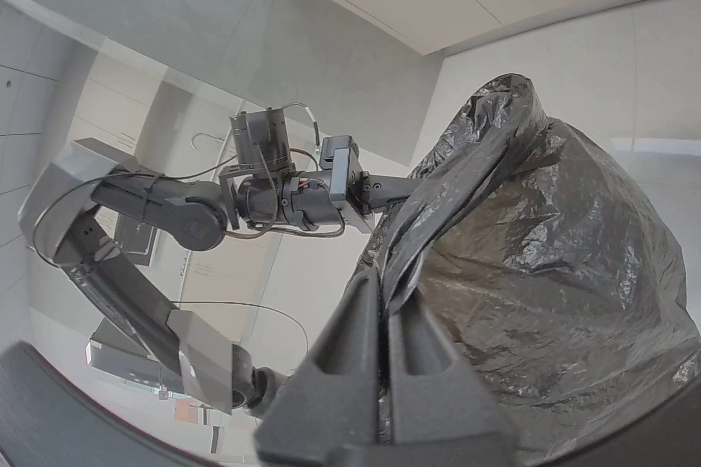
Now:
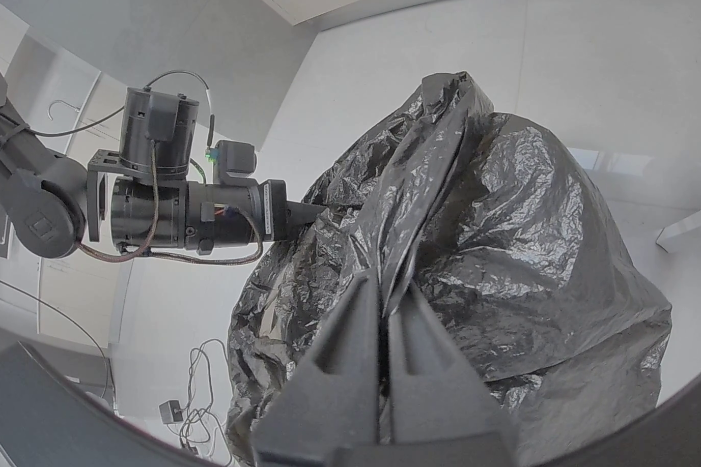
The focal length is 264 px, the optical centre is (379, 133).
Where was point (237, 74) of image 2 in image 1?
[385, 102]
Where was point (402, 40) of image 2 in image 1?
[529, 61]
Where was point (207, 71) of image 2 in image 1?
[361, 103]
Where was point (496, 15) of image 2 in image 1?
[608, 34]
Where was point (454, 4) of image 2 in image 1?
[570, 25]
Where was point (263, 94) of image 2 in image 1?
[407, 116]
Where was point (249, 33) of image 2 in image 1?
[389, 66]
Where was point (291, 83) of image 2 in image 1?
[428, 103]
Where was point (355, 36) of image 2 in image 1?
[482, 59]
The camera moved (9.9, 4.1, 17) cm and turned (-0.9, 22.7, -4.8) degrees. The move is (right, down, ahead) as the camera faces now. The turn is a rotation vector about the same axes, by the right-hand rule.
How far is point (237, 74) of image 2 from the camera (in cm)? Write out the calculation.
Match in image 1: (385, 102)
Lens distortion: too large to triangulate
Depth ~ 78.6 cm
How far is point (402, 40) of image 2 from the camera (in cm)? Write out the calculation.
Match in image 1: (529, 61)
Lens distortion: too large to triangulate
Depth ~ 68.3 cm
